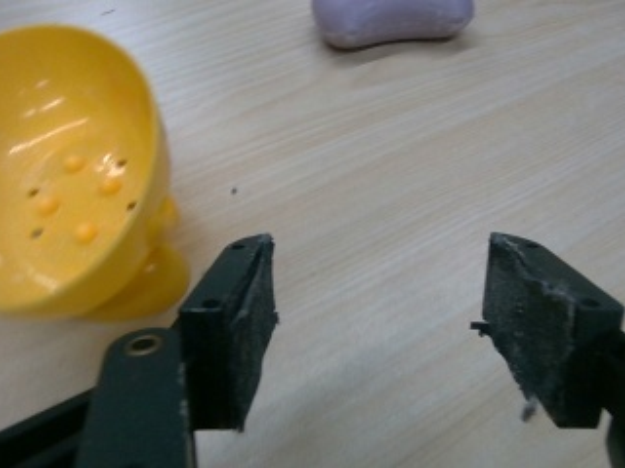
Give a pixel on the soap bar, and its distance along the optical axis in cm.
x=391, y=22, 27.0cm
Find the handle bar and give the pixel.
The camera can't see the handle bar from here.
